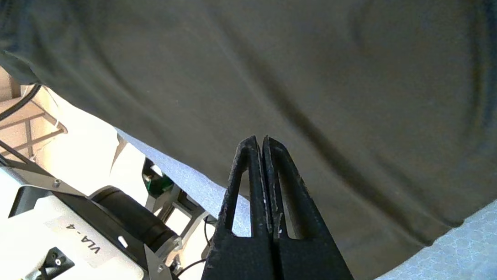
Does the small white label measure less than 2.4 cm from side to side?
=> No
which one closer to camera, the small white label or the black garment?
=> The black garment
